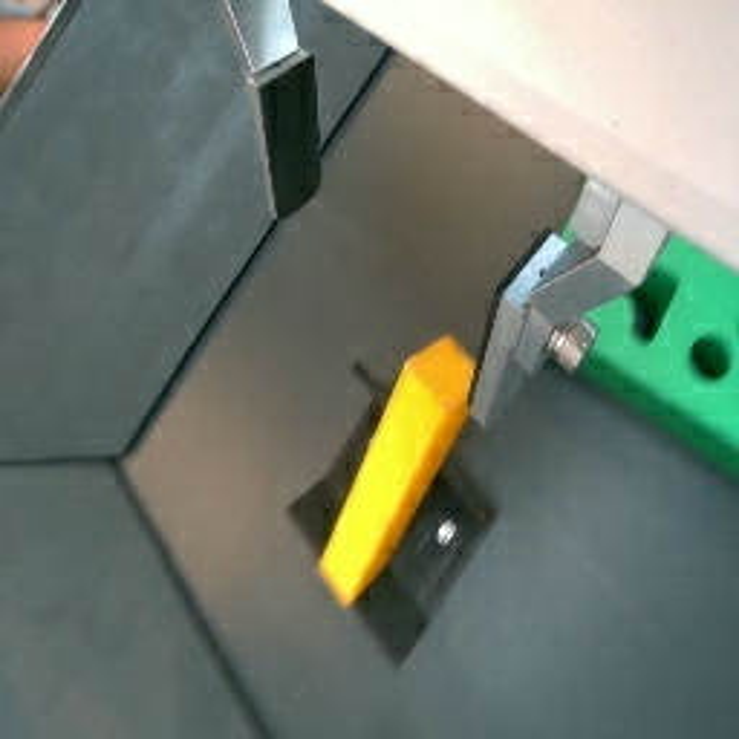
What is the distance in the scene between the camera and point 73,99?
378 mm

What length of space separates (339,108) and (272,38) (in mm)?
316

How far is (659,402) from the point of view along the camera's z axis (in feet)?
0.942

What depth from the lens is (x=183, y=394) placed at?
1.463ft

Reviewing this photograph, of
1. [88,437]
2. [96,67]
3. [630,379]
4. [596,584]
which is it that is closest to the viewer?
[630,379]

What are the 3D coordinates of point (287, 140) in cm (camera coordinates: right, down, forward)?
(-2.5, -5.7, 14.9)

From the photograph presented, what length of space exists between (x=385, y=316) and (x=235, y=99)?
7.98 inches

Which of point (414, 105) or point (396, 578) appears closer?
point (396, 578)

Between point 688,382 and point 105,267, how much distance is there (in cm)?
46.4

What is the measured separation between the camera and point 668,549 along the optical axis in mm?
305

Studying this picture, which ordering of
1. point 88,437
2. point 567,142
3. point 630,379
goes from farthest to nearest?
point 88,437 > point 630,379 > point 567,142

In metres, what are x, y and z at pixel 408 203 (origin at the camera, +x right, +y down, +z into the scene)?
(0.043, -0.113, 0.407)

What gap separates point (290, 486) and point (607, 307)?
0.269 metres

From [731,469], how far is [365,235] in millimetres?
304

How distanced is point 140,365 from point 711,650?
0.487 m

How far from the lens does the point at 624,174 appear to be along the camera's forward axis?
0.072 m

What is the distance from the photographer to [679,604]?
298mm

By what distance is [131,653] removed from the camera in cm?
36.8

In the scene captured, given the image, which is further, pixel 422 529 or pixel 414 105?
pixel 414 105

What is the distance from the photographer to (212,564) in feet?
1.331

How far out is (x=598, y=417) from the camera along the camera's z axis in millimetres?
331

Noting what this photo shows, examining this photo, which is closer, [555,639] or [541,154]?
[555,639]

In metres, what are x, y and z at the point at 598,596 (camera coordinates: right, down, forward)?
(0.166, 0.119, 0.313)
